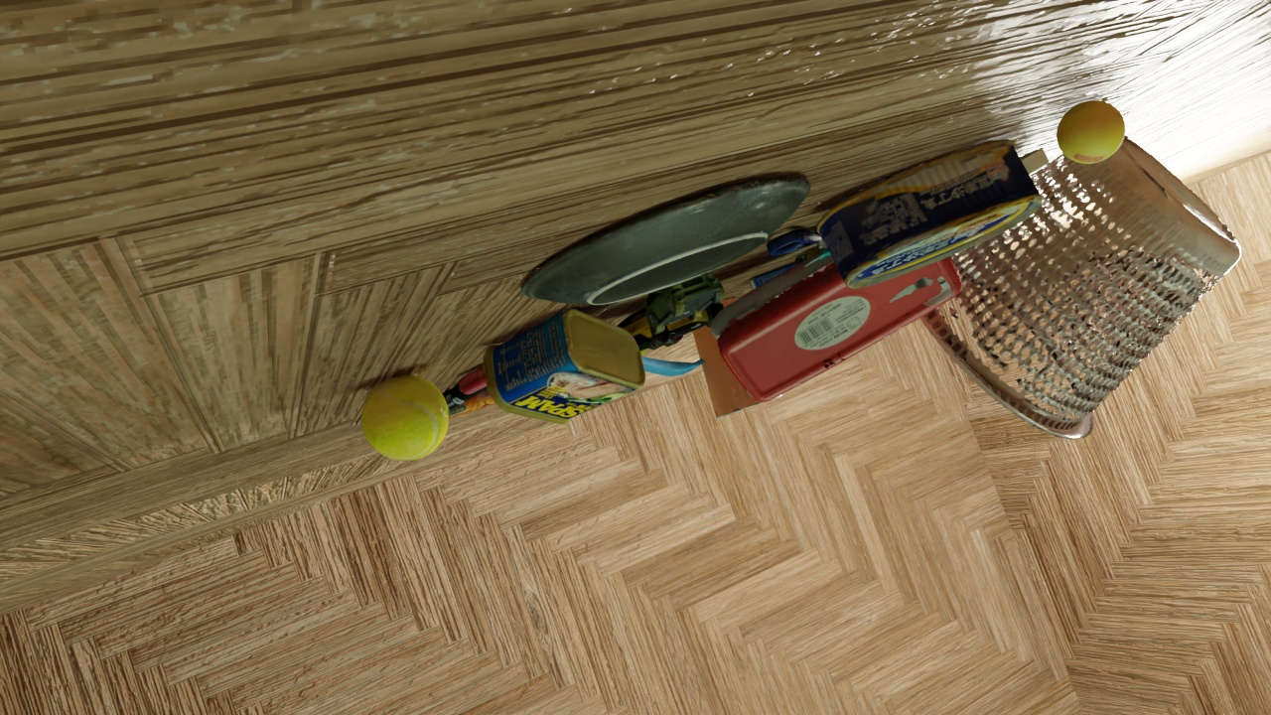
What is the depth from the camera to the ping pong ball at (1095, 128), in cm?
59.4
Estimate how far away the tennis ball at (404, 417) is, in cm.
69.7
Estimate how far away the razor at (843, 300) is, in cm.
81.5
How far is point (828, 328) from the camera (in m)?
0.733
